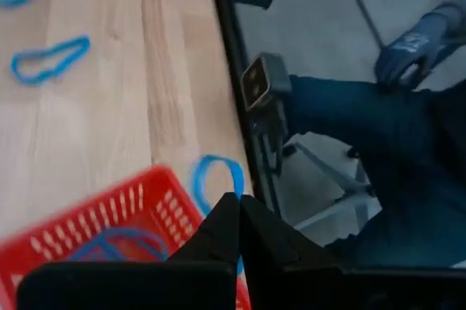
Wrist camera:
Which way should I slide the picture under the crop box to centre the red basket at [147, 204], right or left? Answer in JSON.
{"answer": "right"}

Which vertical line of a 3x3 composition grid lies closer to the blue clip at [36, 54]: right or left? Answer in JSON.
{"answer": "left"}

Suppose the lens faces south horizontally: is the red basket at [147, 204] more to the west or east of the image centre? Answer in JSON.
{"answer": "east"}

